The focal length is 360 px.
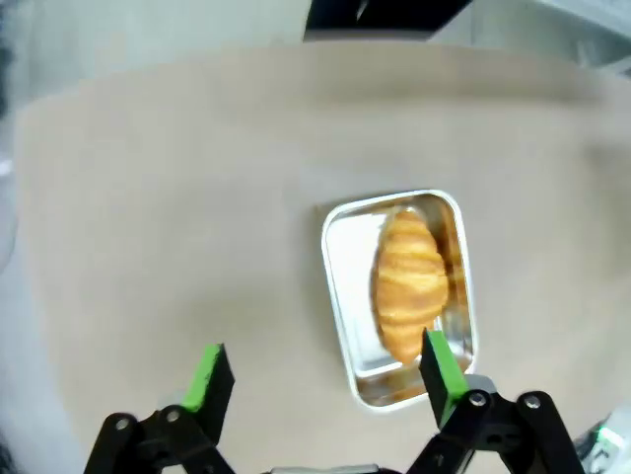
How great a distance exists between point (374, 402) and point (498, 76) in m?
0.393

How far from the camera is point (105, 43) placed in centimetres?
111.9

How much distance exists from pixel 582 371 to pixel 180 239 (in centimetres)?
57.0

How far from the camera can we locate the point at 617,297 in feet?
1.367

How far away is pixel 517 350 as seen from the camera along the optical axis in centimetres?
38.4

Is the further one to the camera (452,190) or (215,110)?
(452,190)

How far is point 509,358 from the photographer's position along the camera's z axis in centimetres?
38.2

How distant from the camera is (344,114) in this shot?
0.338 meters

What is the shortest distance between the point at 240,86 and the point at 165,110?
3.02 inches

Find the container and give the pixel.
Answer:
[340, 295]

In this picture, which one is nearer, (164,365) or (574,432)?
(164,365)

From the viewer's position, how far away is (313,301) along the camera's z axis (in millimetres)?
342

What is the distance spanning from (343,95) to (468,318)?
0.814 ft

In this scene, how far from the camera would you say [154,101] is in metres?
0.309

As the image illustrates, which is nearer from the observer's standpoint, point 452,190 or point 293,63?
point 293,63

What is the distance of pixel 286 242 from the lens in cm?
33.6

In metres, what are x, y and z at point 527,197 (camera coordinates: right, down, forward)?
(0.255, -0.055, 0.377)

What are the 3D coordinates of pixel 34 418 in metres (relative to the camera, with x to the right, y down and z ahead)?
(-1.215, 0.757, 1.067)
